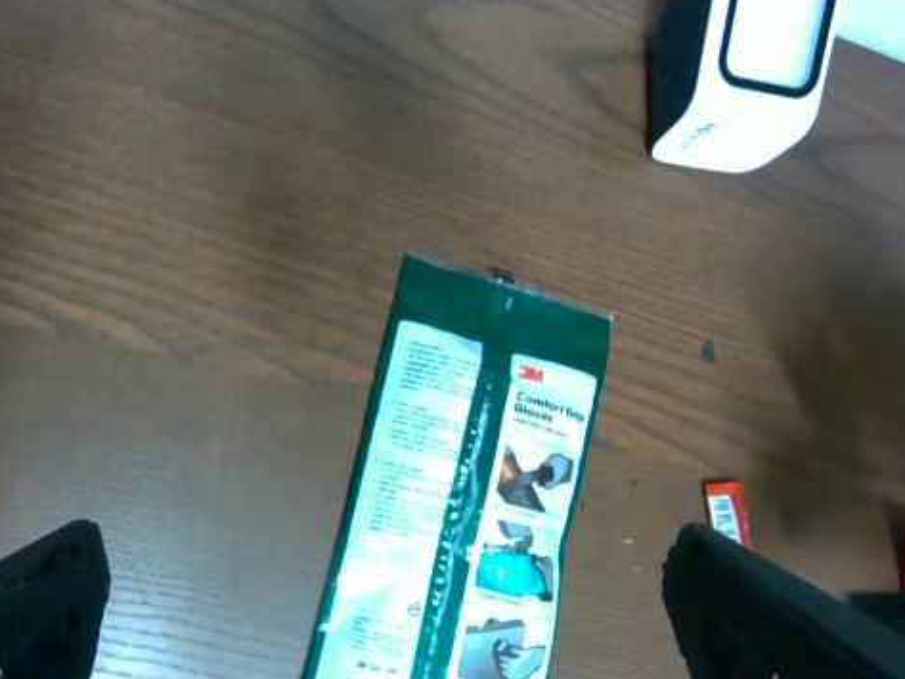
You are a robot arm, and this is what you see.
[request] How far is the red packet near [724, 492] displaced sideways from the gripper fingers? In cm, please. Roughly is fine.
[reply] Just about 22 cm to the right.
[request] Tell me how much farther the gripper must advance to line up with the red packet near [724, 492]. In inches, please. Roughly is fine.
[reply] 10 in along the approach axis.
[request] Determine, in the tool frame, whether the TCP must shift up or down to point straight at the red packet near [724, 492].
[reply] The gripper should go down.
